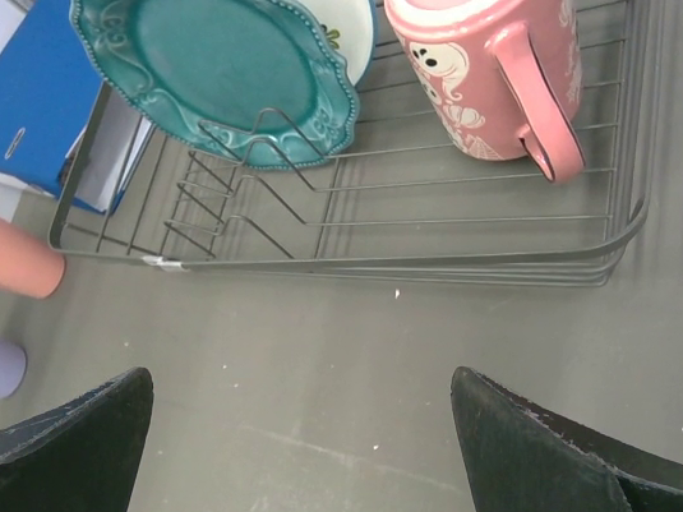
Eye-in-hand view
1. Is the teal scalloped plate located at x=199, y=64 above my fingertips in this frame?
Yes.
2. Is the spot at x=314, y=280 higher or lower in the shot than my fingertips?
Higher.
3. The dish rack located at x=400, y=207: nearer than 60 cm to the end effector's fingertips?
Yes.
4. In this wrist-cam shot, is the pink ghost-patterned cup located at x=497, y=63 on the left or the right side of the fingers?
Right.
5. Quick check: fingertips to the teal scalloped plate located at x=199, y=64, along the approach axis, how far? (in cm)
Roughly 28.8 cm.
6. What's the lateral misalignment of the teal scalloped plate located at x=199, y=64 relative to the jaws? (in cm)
Left: 7.8 cm.
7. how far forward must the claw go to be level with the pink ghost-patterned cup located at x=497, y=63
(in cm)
Roughly 16.7 cm.
